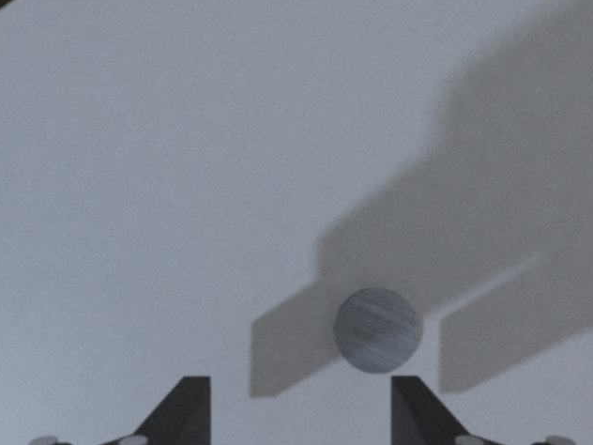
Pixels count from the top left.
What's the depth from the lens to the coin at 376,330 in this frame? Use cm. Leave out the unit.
14.6

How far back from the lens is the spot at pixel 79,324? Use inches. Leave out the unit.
5.8

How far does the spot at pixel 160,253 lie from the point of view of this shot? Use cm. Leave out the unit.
14.7

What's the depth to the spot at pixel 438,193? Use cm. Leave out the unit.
14.9

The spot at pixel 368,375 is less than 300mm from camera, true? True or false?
true

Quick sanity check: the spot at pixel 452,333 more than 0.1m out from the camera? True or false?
true

